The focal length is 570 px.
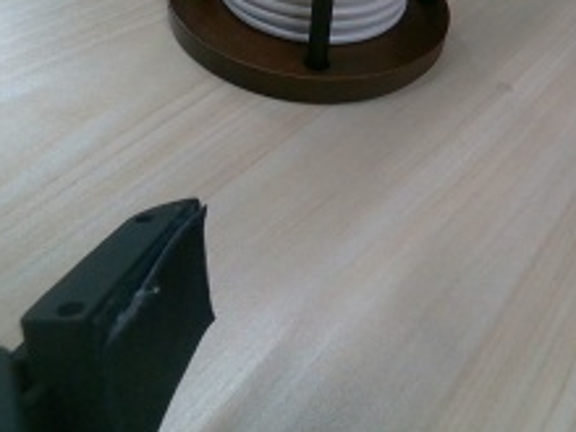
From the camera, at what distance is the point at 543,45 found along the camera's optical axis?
0.23 meters

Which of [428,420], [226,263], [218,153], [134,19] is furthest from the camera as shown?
[134,19]

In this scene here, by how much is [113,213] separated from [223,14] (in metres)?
0.09

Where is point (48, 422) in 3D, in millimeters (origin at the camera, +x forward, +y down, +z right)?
(68, 23, -26)

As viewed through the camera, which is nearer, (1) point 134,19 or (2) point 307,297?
(2) point 307,297

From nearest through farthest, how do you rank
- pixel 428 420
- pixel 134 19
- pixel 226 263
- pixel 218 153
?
pixel 428 420 < pixel 226 263 < pixel 218 153 < pixel 134 19

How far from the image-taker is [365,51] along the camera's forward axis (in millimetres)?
195

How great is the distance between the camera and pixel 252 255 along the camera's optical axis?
15.4 cm

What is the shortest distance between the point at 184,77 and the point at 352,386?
0.12 meters

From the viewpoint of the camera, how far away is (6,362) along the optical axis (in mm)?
66

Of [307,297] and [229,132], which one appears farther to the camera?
[229,132]

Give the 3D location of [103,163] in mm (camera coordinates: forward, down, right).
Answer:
(171, -15, -52)

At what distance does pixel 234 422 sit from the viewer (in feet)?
0.42

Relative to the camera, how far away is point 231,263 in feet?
0.50

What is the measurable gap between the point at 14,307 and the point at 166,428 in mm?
47

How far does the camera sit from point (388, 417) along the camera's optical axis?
0.13 meters

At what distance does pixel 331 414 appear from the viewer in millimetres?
129

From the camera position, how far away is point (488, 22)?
0.781ft

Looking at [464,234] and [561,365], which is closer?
[561,365]

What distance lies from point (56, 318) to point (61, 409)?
11mm

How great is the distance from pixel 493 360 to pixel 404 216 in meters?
0.05

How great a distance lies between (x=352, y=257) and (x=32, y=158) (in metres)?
0.09

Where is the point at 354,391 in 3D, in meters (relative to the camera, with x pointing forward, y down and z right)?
(0.133, 0.041, 0.016)
